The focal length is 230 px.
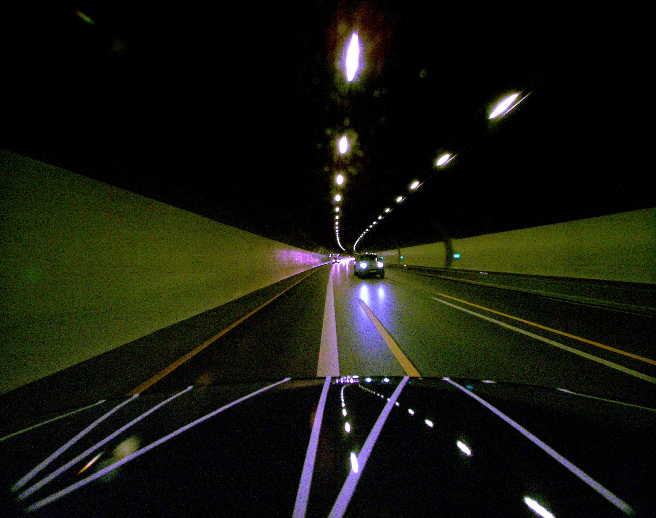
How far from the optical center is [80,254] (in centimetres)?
390

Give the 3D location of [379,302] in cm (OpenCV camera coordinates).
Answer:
(191, 153, 873)

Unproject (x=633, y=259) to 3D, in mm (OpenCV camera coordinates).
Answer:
(12677, -85, 9586)

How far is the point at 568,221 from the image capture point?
1194 cm

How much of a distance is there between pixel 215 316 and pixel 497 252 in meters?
19.6

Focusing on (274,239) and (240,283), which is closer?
(240,283)

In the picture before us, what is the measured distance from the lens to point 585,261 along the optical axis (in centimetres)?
1143

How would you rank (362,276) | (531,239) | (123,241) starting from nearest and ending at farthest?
(123,241), (531,239), (362,276)

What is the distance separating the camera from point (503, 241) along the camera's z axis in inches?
661

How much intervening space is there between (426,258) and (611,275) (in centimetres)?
2111

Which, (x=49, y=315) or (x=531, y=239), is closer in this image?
(x=49, y=315)

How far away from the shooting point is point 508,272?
53.3 feet

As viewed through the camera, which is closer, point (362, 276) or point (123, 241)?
point (123, 241)

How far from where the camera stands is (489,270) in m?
18.2

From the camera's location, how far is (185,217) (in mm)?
6337

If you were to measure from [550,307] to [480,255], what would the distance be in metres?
13.8

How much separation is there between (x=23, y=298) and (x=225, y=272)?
5977mm

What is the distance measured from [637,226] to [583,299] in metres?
6.56

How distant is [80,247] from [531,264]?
20.0 meters

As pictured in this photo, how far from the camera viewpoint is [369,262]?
19.4 m

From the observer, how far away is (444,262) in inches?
1024

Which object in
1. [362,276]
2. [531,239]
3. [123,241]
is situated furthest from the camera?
[362,276]

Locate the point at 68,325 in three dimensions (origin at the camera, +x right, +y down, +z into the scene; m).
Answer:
(-4.13, 1.01, 3.64)
